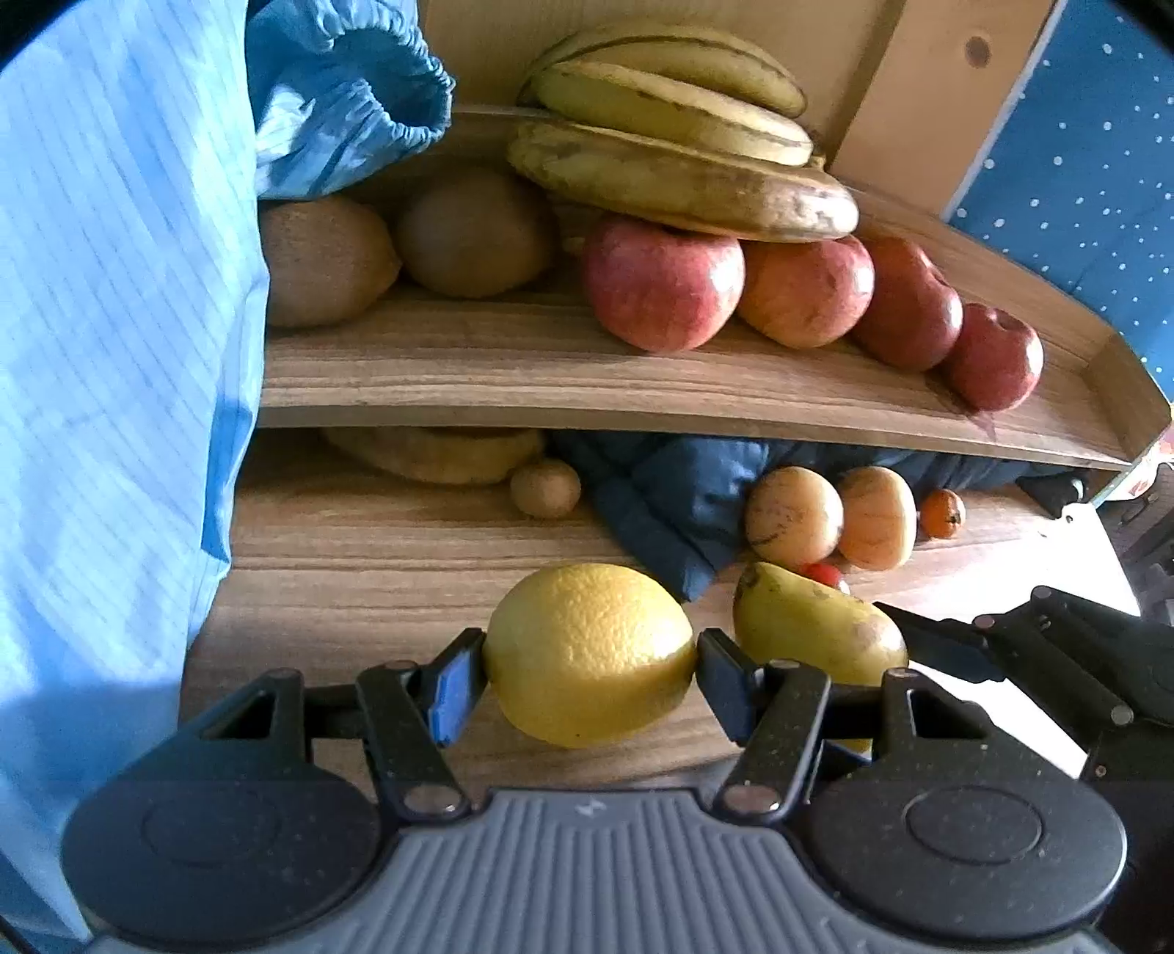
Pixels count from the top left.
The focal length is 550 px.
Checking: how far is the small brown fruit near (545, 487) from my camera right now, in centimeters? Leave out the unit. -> 23.0
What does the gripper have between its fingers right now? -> It is holding a yellow lemon.
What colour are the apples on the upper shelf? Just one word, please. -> Red
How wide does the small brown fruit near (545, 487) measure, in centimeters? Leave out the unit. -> 3.1
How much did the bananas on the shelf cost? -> Can't tell from the photo.
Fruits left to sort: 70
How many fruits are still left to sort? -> 70 fruits
